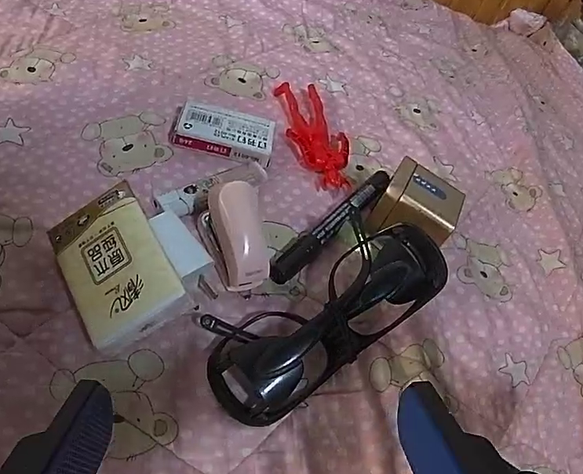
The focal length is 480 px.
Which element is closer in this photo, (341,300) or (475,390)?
(341,300)

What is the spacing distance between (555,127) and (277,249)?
0.471 meters

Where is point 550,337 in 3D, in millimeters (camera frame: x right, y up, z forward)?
(204, -75, 333)

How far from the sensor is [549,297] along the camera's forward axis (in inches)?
14.18

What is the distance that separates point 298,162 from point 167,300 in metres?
0.175

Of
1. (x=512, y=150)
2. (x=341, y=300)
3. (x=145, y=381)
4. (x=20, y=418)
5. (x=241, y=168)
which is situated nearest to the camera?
(x=20, y=418)

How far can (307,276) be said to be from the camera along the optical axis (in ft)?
0.972

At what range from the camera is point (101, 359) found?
224 mm

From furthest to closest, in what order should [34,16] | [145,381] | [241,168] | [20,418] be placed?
[34,16], [241,168], [145,381], [20,418]

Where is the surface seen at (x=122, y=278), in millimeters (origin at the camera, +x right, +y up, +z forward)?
(-80, -19, 219)

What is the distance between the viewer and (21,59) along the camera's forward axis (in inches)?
13.27

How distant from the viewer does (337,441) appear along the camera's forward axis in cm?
23.7

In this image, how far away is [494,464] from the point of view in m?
0.078

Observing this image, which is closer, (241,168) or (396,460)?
(396,460)

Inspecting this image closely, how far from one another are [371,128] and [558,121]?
341mm

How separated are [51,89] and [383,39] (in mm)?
382

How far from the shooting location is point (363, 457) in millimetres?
235

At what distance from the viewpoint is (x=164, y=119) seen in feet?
1.102

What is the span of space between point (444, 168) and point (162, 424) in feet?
1.048

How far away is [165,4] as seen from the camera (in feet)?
1.461

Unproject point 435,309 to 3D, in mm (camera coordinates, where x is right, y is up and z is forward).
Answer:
(97, -47, 310)

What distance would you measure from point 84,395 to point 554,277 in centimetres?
38.8

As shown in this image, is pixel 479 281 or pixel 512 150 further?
pixel 512 150
